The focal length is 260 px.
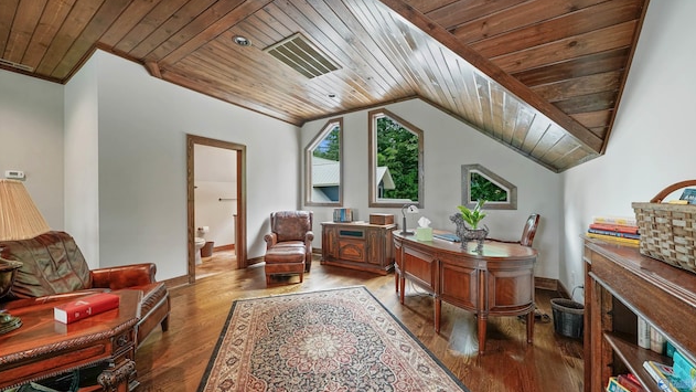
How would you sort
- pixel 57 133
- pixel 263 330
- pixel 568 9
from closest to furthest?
pixel 568 9 < pixel 263 330 < pixel 57 133

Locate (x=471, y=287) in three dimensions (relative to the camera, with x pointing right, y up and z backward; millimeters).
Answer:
(972, -721, -2005)

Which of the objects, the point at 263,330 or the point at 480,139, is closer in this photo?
the point at 263,330

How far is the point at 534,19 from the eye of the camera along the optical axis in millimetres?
1280

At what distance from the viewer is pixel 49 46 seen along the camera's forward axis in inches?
109

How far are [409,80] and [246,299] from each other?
11.5 ft

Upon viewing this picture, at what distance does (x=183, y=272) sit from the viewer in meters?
3.52

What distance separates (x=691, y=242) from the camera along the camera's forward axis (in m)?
0.68

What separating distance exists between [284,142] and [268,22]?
2887 mm

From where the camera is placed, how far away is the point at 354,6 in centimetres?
203

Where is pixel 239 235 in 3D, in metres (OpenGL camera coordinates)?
(-1.87, -0.69, -4.44)

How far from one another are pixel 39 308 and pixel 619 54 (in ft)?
10.9

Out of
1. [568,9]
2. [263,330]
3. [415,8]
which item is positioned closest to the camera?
[568,9]

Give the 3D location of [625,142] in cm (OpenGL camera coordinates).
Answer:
(173, 33, -158)

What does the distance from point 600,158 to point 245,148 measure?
14.7 feet

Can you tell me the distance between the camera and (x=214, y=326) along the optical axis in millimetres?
2429

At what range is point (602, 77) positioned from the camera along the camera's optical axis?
57.7 inches

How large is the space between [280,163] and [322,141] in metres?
1.02

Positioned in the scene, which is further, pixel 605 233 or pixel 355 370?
pixel 355 370

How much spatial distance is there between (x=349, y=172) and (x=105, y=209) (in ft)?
11.3

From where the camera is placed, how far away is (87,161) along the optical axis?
299 cm

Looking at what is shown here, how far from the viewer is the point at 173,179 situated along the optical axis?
11.3ft
